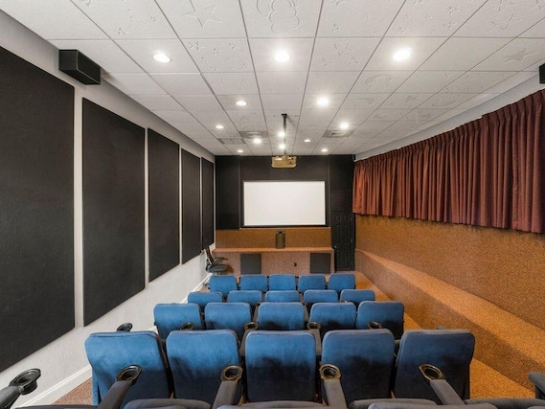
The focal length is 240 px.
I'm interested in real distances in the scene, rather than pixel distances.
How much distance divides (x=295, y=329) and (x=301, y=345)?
98 cm

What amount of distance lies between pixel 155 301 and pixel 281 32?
434 centimetres

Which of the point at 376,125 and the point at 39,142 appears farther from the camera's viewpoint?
the point at 376,125

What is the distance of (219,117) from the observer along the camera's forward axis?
4.04m

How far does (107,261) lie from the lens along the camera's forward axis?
306 cm

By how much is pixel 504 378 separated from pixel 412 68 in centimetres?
336

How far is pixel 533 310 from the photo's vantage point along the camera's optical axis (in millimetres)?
2592

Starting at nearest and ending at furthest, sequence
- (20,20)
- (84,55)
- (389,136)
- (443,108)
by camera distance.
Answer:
(20,20) < (84,55) < (443,108) < (389,136)

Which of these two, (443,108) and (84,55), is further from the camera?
(443,108)

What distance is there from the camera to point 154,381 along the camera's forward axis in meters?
1.87

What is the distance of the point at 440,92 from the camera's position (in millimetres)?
3047

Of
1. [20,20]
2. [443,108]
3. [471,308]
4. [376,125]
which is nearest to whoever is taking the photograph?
[20,20]

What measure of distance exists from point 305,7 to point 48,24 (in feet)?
6.77

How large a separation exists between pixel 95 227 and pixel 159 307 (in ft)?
3.94

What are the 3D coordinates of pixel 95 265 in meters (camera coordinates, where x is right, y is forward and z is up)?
(-2.04, 2.87, -0.71)

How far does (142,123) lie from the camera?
3900 millimetres

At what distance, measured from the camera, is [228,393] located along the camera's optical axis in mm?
1286

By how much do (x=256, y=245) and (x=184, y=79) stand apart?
5.68 m

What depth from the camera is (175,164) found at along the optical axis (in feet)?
16.3

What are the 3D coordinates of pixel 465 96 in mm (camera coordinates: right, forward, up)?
(2642, 3163, 1482)

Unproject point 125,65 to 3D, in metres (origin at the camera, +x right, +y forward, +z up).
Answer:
(-1.52, 2.57, 1.45)

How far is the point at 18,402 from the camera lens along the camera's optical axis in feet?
6.91
